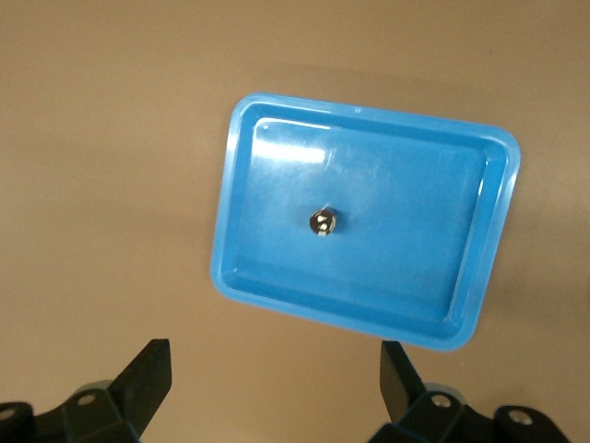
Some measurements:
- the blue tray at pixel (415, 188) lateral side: Right.
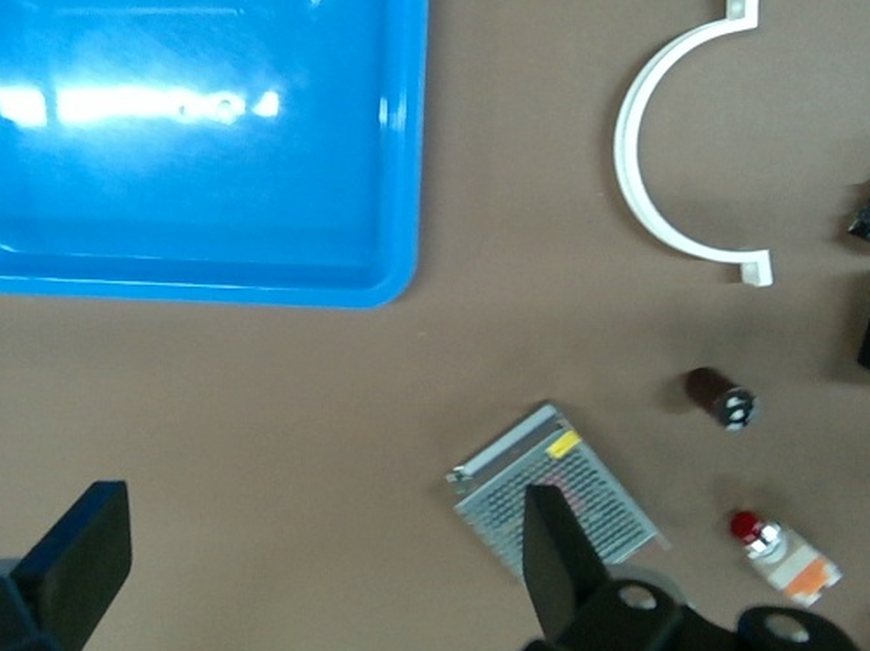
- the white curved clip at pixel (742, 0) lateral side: Right.
